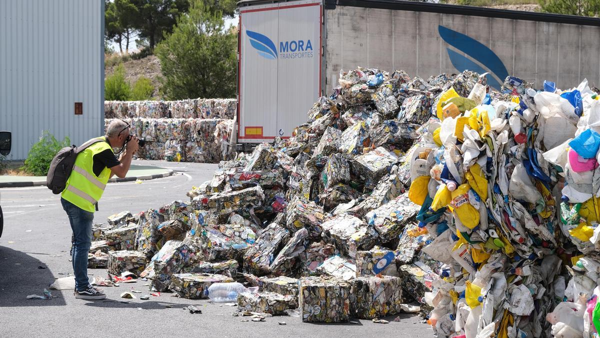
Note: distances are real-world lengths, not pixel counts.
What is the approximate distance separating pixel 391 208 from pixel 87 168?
10.4 feet

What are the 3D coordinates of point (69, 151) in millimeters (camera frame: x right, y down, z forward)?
(-2250, -166, 6480)

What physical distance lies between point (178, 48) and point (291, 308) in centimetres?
4350

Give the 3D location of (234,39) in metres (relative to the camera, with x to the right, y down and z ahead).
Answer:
(-4.87, -9.63, 49.50)

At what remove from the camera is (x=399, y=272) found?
21.1 ft

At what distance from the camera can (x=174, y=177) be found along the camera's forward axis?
21.4 metres

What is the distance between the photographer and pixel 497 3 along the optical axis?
55500mm

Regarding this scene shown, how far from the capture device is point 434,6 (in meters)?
13.9

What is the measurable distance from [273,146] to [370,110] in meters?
1.67

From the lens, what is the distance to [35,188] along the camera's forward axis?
56.5 ft

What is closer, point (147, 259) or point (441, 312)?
point (441, 312)

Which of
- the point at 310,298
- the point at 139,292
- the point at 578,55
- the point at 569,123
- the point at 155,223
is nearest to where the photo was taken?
the point at 569,123

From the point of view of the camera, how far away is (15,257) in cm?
838

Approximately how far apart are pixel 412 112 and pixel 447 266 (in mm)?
3641

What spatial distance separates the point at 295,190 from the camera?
340 inches

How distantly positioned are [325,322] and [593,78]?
41.1 ft

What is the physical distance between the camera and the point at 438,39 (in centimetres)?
1398

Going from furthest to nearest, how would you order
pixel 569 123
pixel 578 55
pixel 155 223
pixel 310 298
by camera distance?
pixel 578 55, pixel 155 223, pixel 310 298, pixel 569 123

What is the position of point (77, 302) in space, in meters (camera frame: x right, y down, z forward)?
(-2.12, 1.27, 6.32)

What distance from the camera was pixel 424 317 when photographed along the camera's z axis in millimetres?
5859

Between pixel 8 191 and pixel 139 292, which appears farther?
pixel 8 191

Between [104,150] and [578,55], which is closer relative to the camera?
[104,150]

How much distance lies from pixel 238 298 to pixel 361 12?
833 centimetres
